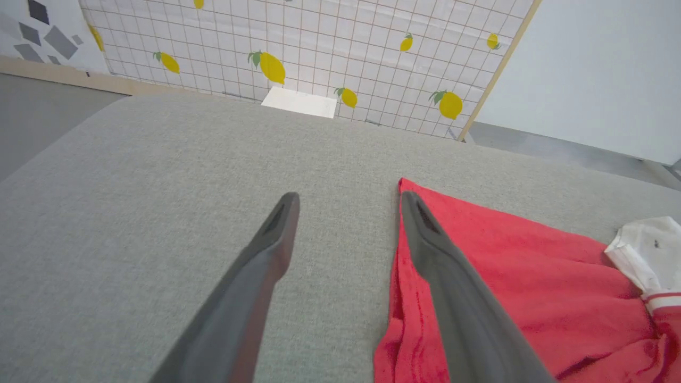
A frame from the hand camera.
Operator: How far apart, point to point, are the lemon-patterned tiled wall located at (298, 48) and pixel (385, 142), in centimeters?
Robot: Approx. 56.2 centimeters.
